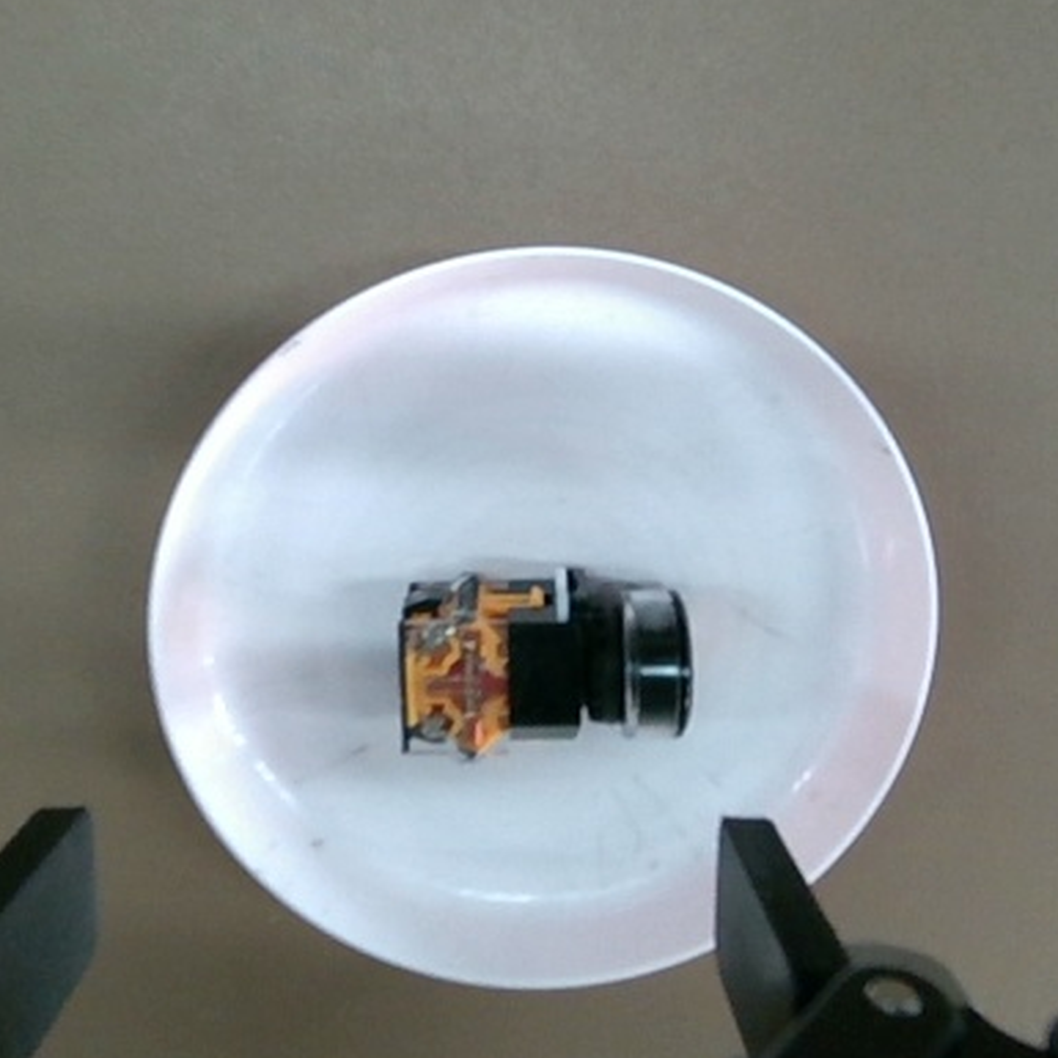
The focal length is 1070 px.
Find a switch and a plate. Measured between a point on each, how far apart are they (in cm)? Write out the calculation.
Switch: at (534, 671), depth ≈ 24.0 cm
Plate: at (806, 452), depth ≈ 25.6 cm
Difference across the image ≈ 8.3 cm
Depth difference = 25.6 - 24.0 = 1.6 cm
Distance = sqrt(difference across the image^2 + depth difference^2) = sqrt(8.3^2 + 1.6^2) = 8.5 cm
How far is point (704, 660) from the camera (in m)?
0.271
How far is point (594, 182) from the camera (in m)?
0.249
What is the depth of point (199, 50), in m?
0.241
